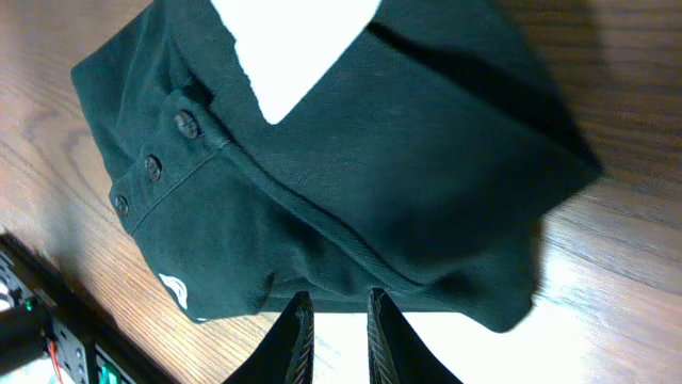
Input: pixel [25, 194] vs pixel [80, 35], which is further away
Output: pixel [25, 194]
